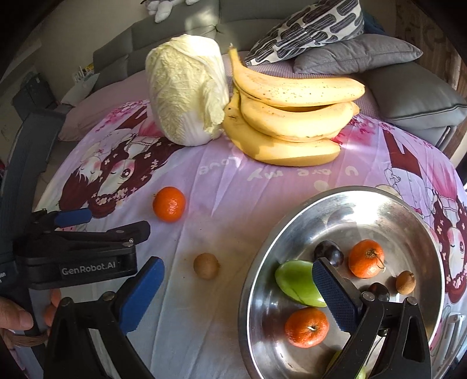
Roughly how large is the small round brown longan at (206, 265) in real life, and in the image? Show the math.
Physical size: about 2.6 cm
Opposite edges: (200, 254), (213, 278)
Size in the image = sqrt((213 - 200)^2 + (278 - 254)^2) = 27 px
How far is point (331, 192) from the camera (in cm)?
15.7
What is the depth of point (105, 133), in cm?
35.3
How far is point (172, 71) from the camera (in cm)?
14.0
